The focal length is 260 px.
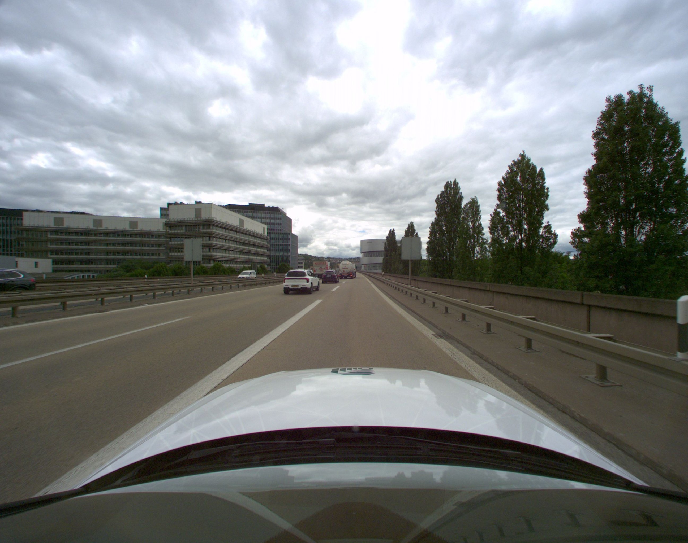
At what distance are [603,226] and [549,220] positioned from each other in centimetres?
864

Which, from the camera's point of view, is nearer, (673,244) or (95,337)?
(95,337)

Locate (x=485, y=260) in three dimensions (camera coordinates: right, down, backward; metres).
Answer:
(18.61, -1.26, -34.99)

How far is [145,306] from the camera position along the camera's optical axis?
36.6 ft

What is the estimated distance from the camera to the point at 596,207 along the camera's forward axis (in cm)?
1452

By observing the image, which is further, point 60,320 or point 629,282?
point 629,282

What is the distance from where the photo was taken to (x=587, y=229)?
16.5m

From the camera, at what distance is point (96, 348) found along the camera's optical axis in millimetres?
4995

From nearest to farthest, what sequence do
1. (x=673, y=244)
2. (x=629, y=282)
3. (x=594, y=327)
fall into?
(x=594, y=327), (x=673, y=244), (x=629, y=282)

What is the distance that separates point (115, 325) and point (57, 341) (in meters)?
1.66

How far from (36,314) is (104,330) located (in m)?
4.33

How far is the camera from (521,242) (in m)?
24.9

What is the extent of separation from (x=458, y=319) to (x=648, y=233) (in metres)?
14.1

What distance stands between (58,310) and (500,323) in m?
14.0

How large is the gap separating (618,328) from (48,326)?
1261 cm

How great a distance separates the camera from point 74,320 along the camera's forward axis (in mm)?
7819

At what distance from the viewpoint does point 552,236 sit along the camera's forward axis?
23.5 meters

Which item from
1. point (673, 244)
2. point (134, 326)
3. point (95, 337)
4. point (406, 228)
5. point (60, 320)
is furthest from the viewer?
point (406, 228)

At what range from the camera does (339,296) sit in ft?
49.6

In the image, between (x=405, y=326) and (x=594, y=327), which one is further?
(x=405, y=326)

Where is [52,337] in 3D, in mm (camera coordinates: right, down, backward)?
(-6707, 1500, -5827)

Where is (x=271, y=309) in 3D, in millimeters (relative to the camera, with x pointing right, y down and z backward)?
(-3068, 1555, -10181)

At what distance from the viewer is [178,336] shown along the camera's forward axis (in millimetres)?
5901
